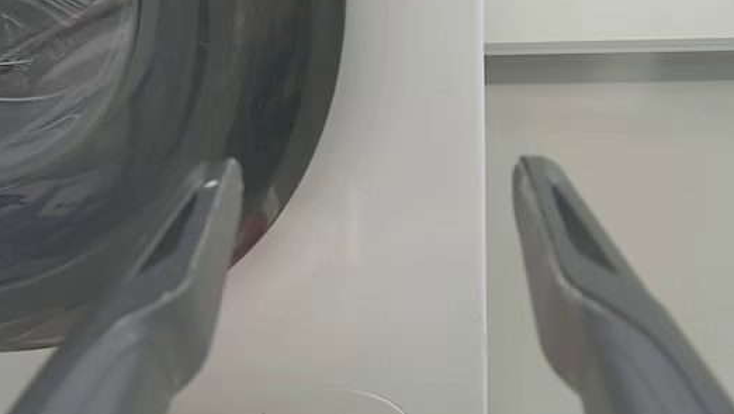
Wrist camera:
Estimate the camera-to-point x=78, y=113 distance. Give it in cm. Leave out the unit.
38.4
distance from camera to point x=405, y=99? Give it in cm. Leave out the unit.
35.6
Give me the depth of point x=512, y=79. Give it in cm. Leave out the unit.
110.1
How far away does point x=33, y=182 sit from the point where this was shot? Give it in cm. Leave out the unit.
39.9
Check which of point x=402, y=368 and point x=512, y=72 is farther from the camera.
point x=512, y=72
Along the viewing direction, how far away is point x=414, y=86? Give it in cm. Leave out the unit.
35.2
